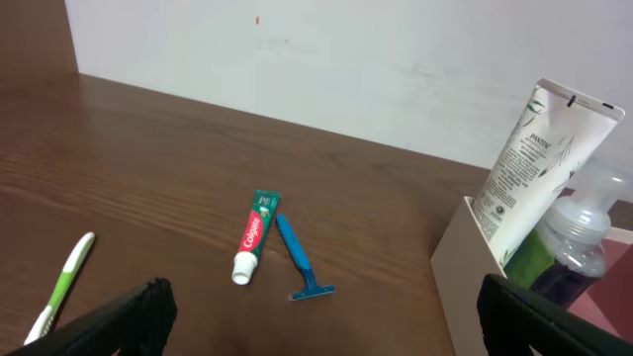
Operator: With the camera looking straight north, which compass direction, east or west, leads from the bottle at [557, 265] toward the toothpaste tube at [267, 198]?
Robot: west
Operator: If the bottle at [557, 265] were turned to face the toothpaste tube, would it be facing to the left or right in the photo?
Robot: left
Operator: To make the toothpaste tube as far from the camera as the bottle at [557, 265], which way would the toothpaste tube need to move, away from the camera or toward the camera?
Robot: toward the camera
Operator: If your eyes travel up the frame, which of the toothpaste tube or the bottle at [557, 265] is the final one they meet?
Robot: the toothpaste tube
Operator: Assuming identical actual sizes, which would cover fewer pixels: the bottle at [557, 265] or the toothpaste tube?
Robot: the toothpaste tube
